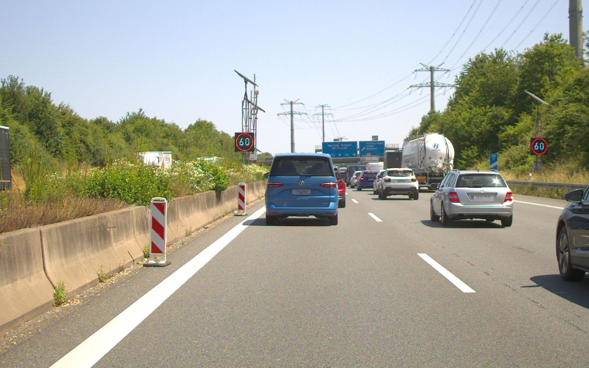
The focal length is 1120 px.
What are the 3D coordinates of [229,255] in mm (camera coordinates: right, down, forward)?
(-1097, 1195, 18759)

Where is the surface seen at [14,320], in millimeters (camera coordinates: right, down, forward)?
(-2510, 1216, 10005)

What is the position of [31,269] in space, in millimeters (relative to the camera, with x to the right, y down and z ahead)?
(-2635, 854, 11186)

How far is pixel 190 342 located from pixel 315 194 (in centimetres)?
1868

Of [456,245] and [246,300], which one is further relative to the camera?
[456,245]

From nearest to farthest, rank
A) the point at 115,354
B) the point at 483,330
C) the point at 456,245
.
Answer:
the point at 115,354, the point at 483,330, the point at 456,245

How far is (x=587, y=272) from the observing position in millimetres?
14128

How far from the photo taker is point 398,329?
10.4 meters

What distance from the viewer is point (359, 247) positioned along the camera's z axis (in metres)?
20.5

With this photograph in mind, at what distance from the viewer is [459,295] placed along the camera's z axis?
1308cm

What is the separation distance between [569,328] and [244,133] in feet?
180

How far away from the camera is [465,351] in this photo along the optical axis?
929cm

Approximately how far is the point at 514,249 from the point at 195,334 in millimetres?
11365

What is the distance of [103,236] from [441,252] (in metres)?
7.07

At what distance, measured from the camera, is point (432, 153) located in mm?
71106

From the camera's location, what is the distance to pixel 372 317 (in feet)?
37.0

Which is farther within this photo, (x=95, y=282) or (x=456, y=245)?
(x=456, y=245)

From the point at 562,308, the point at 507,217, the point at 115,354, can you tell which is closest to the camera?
the point at 115,354

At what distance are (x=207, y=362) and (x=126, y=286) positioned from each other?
217 inches

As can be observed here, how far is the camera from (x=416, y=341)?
971 centimetres

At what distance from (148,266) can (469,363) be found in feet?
28.2

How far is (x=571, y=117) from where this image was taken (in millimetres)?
77170

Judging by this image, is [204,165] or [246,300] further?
[204,165]
